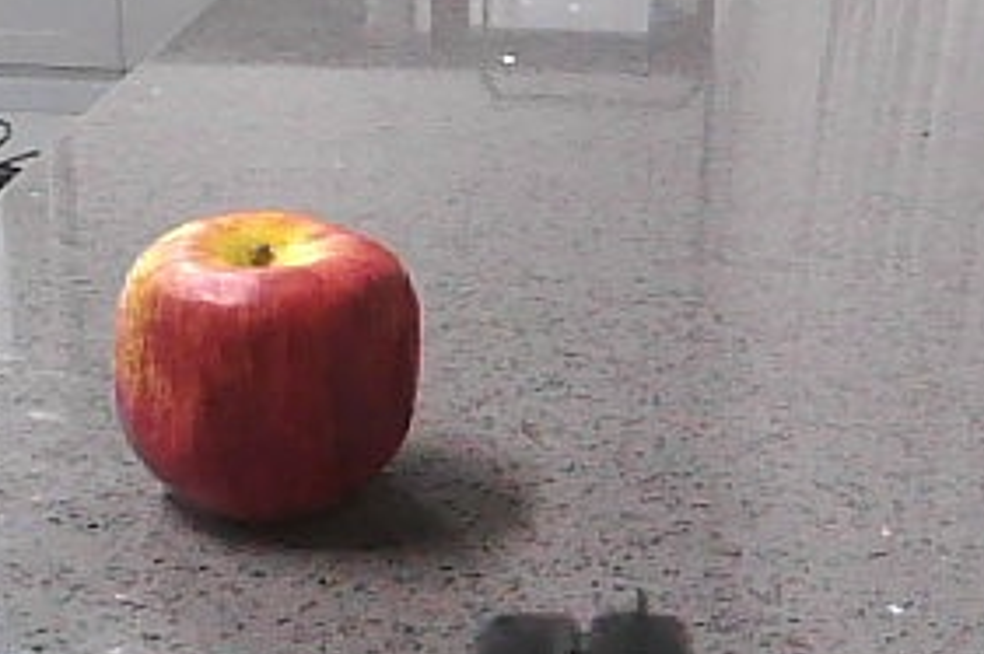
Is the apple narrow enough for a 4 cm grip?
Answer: no
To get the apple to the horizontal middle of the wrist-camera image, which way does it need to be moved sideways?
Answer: right
